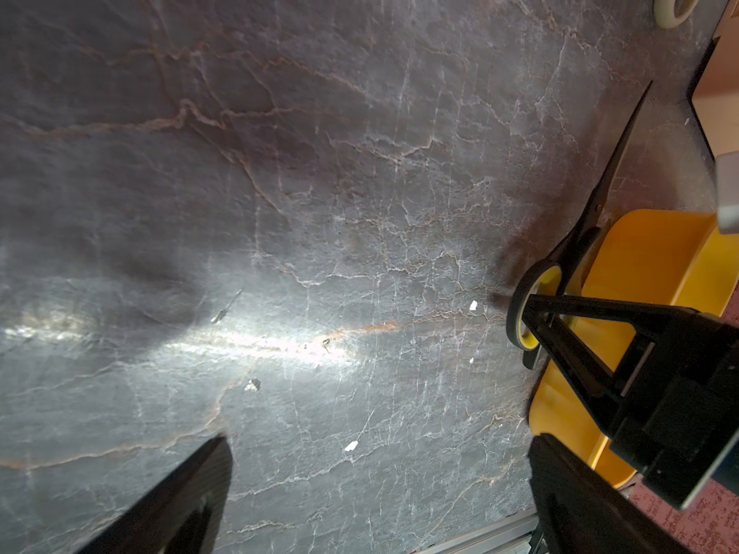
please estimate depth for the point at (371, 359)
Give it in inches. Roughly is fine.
I'd estimate 7 in.
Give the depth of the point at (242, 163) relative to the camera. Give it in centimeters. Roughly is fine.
Estimated at 12 cm.
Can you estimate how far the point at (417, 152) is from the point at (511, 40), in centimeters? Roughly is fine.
It's about 8 cm.
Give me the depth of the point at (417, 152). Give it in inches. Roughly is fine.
Around 6 in.
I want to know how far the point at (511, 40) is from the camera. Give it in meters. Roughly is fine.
I'd estimate 0.16 m.
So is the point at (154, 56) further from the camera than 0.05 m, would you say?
yep
